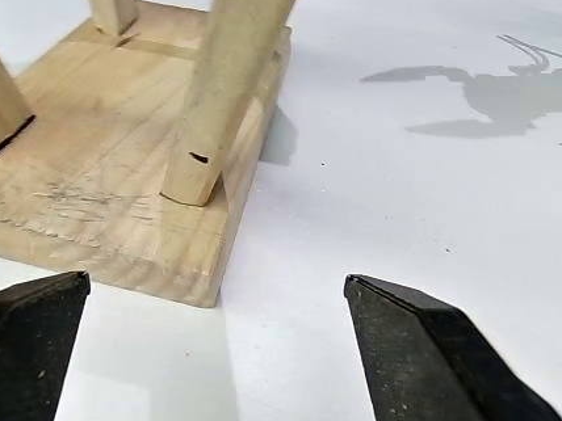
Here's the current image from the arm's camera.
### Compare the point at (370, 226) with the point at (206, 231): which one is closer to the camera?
point at (206, 231)

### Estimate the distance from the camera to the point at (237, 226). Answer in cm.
18.7

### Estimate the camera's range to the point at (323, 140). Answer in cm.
25.6

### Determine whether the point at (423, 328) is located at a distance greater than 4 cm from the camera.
Yep.

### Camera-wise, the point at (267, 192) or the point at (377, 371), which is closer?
point at (377, 371)

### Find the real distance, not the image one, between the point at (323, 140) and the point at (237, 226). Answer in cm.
9.7

